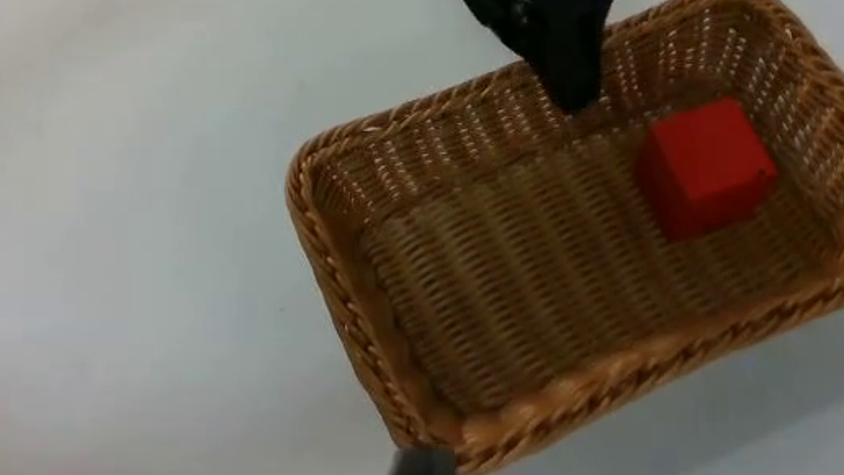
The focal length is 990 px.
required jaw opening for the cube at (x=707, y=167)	0.067 metres
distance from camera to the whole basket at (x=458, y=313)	0.528 metres
